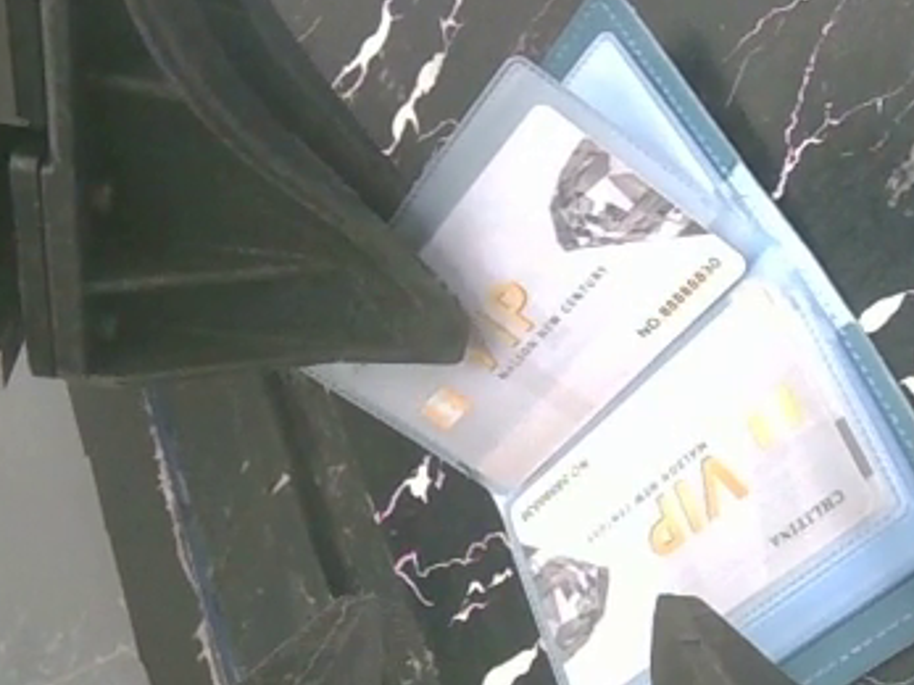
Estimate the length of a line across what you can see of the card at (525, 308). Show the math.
Actual size ~ 5.3 cm
Endpoints: (432, 236), (625, 386)
Apparent size = sqrt((625 - 432)**2 + (386 - 236)**2) = 244 px
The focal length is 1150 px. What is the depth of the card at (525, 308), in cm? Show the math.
Distance = focal length * actual size / apparent size = 1150 * 5.3 / 244 = 25.0 cm
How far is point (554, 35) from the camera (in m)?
0.292
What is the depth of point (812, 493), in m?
0.216
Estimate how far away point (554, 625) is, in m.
0.264
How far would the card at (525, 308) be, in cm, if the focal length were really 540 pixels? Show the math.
Distance = focal length * actual size / apparent size = 540 * 5.3 / 244 = 11.7 cm
